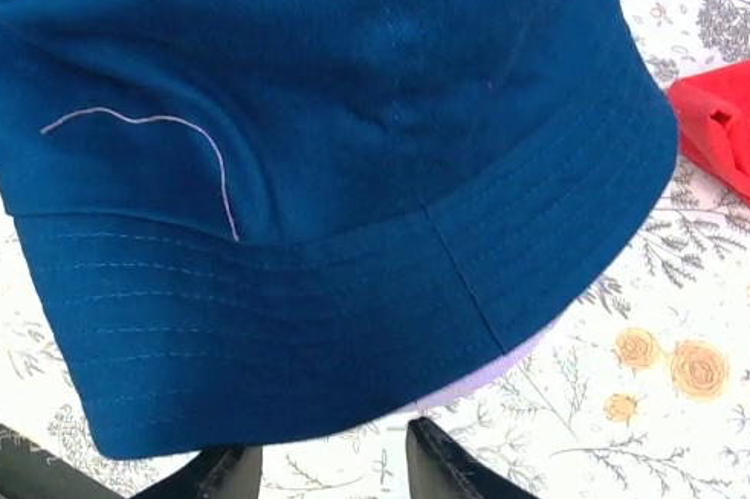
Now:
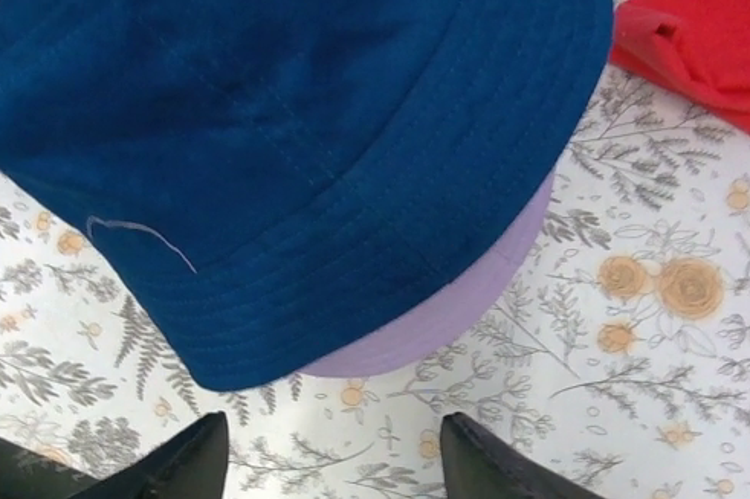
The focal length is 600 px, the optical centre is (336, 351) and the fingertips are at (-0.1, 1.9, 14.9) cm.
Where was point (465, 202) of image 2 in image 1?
[533, 271]
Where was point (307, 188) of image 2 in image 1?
[392, 207]
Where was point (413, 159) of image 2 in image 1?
[496, 212]
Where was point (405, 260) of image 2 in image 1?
[466, 314]
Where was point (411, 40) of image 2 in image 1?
[538, 96]
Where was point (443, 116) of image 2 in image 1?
[536, 182]
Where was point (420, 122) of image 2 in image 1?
[514, 179]
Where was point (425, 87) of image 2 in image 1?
[529, 147]
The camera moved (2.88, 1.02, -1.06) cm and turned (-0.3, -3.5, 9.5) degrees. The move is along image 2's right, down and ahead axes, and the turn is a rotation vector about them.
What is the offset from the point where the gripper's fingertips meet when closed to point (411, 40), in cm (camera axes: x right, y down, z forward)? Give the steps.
Match in image 1: (538, 96)
Lens distortion: small
With the camera's turn undone = (538, 96) rotated by (0.3, 3.5, -9.5) degrees = (533, 53)
Disparity in x = 533 − 411 = 122 px
Pixels from centre = 533 − 336 = 197 px
Depth = (focal length × move right − pixels from centre × move ahead) / disparity = (600 × 2.88 − 197 × (-1.06)) / 122 = (1728 − (-208.82)) / 122 = 1936.82 / 122 = 15.9 cm
Right of the camera = (x − centre x) × depth / focal length = (411 − 336) × 15.9 / 600 = 2.0 cm
Down from the camera = (y − centre y) × depth / focal length = (40 − 351) × 15.9 / 600 = -8.2 cm
From the fingertips = (right, down, depth) − fingertips = (2.0, -8.2, 15.9) − (-0.1, 1.9, 14.9) = (2.1, -10.1, 1.0) cm
Is that point where the fingertips would close? no
